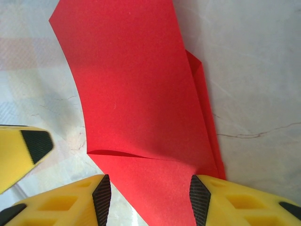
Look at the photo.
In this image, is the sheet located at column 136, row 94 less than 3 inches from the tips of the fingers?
yep
